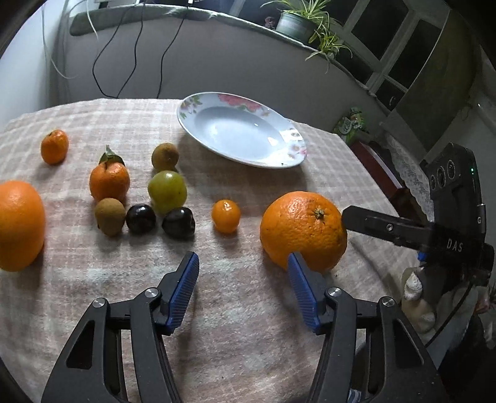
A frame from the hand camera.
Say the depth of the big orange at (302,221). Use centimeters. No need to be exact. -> 13 centimeters
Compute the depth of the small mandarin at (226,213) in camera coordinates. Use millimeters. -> 151 millimeters
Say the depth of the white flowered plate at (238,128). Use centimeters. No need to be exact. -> 27 centimeters
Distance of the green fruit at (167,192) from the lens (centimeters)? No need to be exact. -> 14 centimeters
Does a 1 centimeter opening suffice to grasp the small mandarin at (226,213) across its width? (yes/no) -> No
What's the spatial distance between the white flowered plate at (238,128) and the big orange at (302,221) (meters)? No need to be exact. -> 0.19 meters
